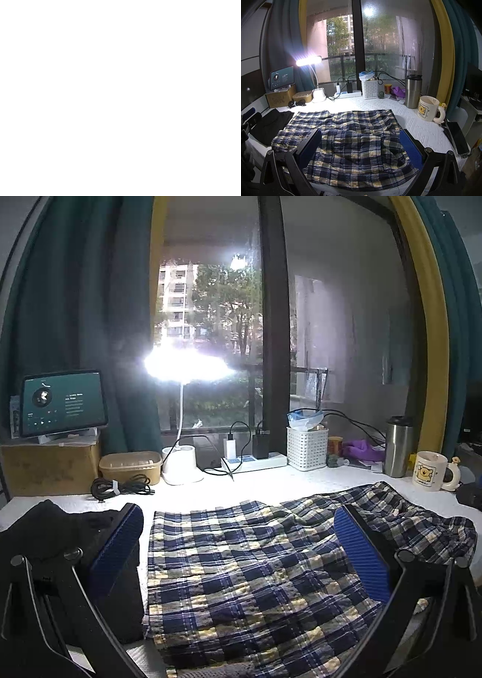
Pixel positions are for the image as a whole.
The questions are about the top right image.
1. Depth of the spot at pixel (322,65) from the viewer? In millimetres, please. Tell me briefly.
Roughly 652 millimetres.
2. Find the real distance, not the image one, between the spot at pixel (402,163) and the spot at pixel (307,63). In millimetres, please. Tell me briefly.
roughly 607 millimetres
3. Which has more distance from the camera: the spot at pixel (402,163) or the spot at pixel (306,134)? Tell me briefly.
Probably the spot at pixel (306,134).
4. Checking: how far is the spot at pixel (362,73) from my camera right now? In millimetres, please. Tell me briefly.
Roughly 545 millimetres.
